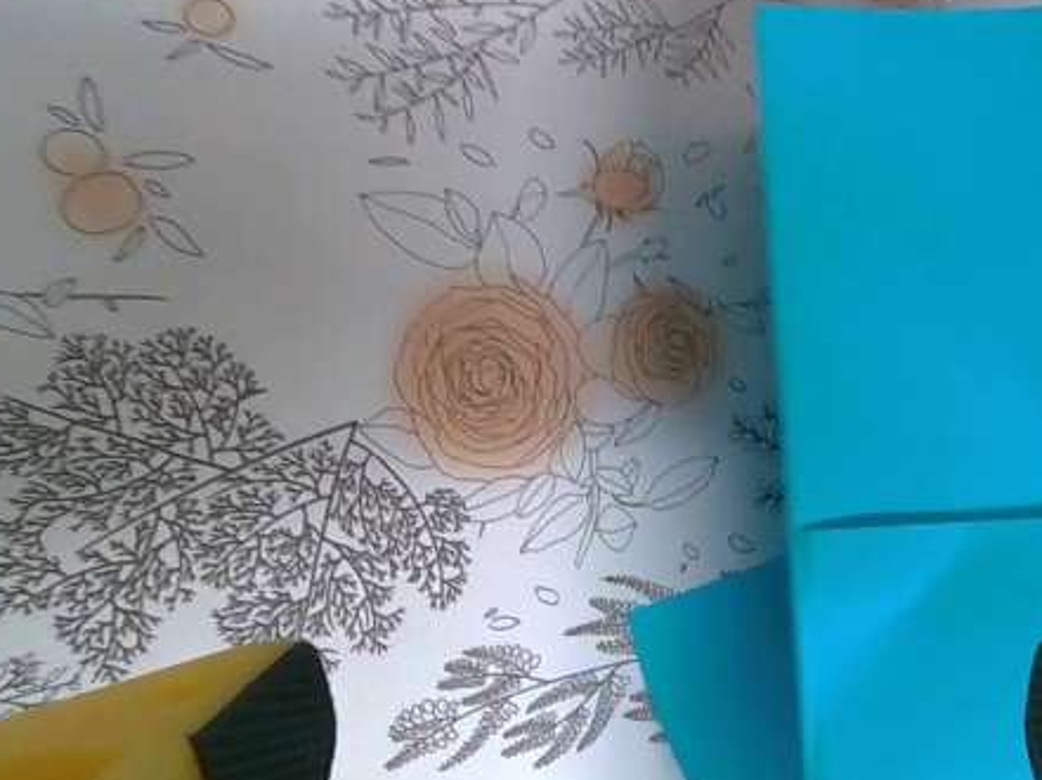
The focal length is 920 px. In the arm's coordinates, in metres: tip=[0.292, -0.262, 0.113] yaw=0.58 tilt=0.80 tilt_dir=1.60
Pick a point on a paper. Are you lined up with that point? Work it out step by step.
Paper: pixel (1031, 296)
Going straight down, the gripper lands at: (436, 613)
Error right in the image: about 0.082 m
Error up in the image: about 0.055 m
Image right, in the arm's axes = (cos(yaw), sin(yaw)) = (cos(0.58), sin(0.58)) = (0.836, 0.548)
Image up, in the arm's axes = (-sin(yaw), cos(yaw)) = (-0.548, 0.836)
Move = error right * image right + error up * image up = 0.082 * (0.836, 0.548) + 0.055 * (-0.548, 0.836) = (0.038, 0.091) m
Goal = tip + move = (0.292, -0.262) + (0.038, 0.091) = (0.330, -0.171) m
Distance to move = sqrt(0.038^2 + 0.091^2) = 0.099 m
Lined up (within 0.02 m)? 0.099 >= 0.02, so no
